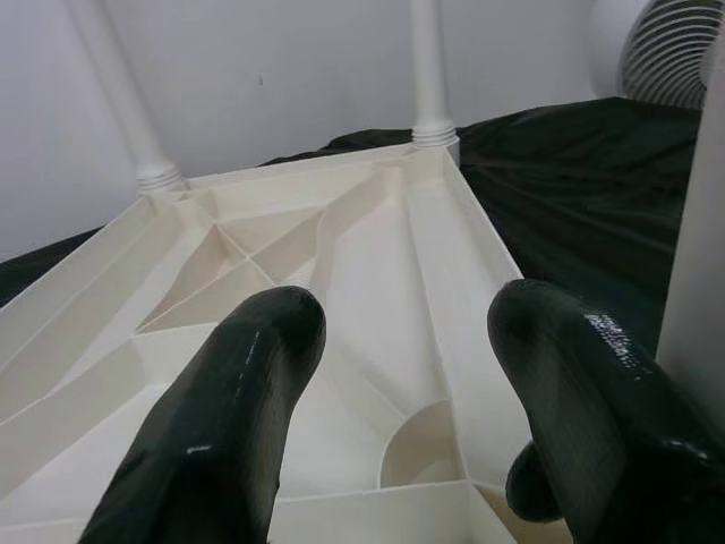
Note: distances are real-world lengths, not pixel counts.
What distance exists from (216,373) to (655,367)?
0.062 m

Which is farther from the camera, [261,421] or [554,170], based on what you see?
[554,170]

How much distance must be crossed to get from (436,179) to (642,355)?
448 mm

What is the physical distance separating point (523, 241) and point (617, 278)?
0.086 meters

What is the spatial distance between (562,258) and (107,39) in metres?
0.512

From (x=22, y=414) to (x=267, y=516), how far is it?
236 millimetres

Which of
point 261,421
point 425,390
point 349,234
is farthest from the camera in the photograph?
point 349,234

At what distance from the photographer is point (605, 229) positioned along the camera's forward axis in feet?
1.293

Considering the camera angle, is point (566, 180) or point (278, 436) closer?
point (278, 436)

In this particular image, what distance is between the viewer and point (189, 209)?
0.501 m

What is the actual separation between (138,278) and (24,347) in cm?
12.1

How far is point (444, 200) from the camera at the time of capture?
17.41 inches

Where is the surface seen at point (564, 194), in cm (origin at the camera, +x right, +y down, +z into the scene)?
(20.6, -7.8, 47.2)

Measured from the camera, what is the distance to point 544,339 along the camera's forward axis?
80 millimetres

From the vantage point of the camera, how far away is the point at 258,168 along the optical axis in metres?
0.515

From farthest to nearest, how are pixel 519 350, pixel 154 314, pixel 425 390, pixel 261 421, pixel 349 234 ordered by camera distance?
1. pixel 349 234
2. pixel 154 314
3. pixel 425 390
4. pixel 519 350
5. pixel 261 421

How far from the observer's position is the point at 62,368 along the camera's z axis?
0.294 metres

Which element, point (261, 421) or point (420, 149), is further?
point (420, 149)

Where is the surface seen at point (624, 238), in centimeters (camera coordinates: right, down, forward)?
(21.4, -2.6, 37.5)

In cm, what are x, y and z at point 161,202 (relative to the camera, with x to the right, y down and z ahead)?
(-23.4, -7.8, 53.3)

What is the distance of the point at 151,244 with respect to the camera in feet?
1.467

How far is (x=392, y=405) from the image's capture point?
0.207 metres

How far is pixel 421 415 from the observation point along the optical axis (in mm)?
175
